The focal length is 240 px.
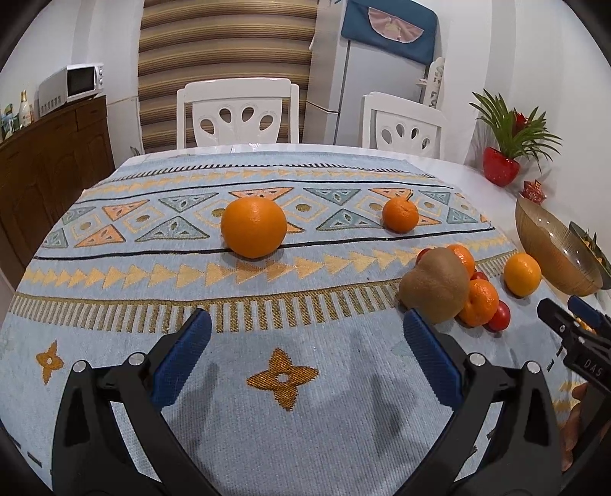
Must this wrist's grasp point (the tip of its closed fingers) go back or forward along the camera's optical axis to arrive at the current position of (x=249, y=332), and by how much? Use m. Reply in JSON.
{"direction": "forward", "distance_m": 0.025}

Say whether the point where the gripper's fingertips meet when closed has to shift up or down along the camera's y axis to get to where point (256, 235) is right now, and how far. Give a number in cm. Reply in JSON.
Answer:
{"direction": "up", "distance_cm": 4.2}

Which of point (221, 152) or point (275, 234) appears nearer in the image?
point (275, 234)

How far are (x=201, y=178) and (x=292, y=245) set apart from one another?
19.5 centimetres

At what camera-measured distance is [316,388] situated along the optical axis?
129 millimetres

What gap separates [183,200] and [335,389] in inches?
10.81

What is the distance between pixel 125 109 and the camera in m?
1.161

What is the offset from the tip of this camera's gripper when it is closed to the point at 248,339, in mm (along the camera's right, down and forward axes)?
(-39, 31, 20)

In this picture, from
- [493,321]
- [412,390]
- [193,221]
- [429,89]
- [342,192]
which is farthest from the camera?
[429,89]

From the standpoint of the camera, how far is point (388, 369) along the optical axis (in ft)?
0.461

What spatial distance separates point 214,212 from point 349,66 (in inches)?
43.05

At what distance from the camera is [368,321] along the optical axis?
0.561ft

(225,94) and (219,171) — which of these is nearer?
(219,171)

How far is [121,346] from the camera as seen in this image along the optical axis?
122 mm

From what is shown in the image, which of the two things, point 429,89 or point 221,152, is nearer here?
point 221,152

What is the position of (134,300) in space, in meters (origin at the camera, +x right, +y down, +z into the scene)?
(-0.142, 0.047, 0.154)

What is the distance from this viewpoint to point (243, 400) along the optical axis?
0.117 meters

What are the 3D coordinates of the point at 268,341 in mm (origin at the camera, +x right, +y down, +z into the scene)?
(-26, 67, 152)

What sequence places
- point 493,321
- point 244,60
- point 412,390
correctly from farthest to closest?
1. point 244,60
2. point 493,321
3. point 412,390

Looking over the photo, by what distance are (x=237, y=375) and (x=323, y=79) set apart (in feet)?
4.465

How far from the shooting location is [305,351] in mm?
149

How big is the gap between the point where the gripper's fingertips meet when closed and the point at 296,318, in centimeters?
4.4

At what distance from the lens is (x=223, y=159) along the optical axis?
406 mm

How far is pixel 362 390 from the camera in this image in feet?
0.422

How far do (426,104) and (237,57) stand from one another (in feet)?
4.247

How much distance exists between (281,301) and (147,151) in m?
1.936

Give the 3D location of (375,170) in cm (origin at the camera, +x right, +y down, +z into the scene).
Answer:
(13.6, -14.4, 42.8)
